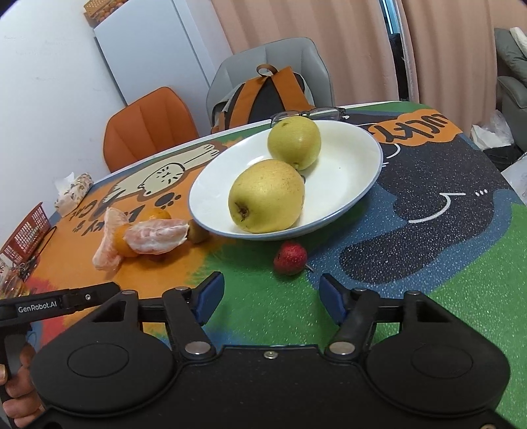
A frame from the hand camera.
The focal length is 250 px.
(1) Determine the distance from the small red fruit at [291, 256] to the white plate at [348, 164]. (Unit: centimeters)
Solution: 13.5 cm
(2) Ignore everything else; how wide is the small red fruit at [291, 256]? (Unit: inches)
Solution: 0.9 in
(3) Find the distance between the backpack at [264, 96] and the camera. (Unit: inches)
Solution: 27.1 in
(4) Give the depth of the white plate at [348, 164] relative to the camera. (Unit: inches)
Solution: 10.0 in
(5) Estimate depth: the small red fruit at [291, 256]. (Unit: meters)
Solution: 0.176 m
